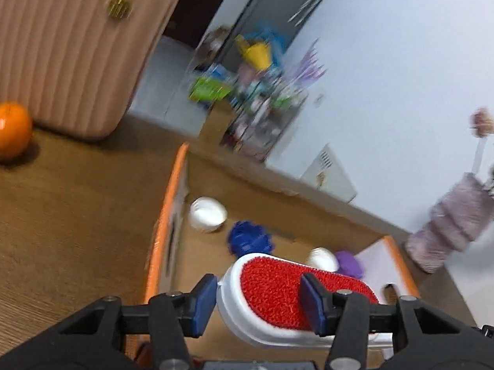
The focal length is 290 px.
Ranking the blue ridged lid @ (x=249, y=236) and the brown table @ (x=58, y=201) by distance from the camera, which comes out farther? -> The blue ridged lid
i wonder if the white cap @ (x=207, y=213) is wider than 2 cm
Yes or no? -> Yes
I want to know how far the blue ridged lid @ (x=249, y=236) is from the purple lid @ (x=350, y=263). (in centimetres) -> Approx. 17 cm
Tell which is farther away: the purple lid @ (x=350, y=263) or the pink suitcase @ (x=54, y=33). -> The purple lid
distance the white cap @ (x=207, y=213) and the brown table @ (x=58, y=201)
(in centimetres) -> Approx. 17 cm
